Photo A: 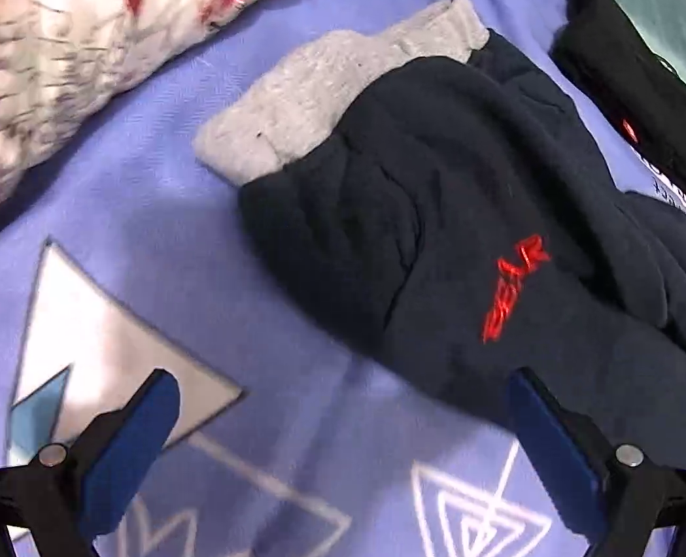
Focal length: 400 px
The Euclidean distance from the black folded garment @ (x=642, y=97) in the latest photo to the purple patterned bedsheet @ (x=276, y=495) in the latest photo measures 38.1cm.
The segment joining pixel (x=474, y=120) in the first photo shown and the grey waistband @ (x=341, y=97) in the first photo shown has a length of 5.4cm.
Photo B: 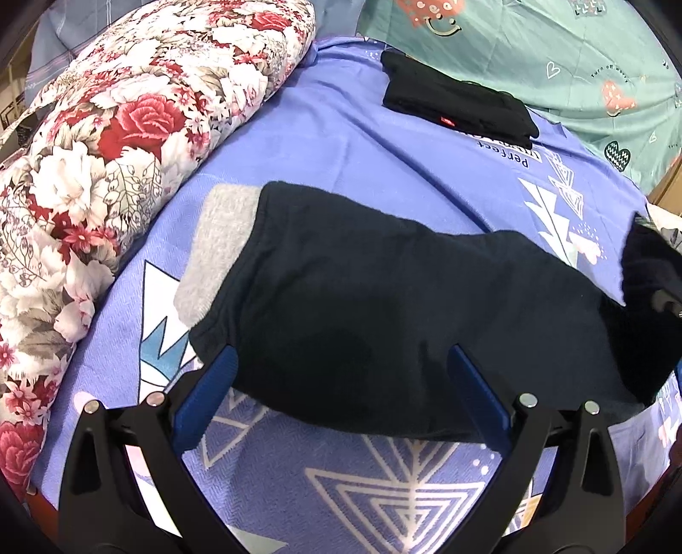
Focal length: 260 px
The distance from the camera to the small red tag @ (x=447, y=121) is 30.1cm.
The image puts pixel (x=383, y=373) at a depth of 12.5cm.
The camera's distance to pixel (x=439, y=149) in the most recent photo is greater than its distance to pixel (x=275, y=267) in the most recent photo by 14.2cm.
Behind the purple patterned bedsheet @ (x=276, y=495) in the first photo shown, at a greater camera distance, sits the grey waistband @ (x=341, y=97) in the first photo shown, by 2.5cm.
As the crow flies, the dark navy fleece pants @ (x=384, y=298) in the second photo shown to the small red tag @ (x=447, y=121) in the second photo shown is 29.9cm.
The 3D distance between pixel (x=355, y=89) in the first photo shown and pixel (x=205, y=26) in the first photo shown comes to 7.3cm.
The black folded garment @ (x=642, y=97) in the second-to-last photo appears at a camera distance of 24.7cm.
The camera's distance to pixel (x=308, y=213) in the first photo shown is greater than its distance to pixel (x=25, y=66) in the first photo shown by 6.7cm.
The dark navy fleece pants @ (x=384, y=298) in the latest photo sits 14.7cm from the camera.
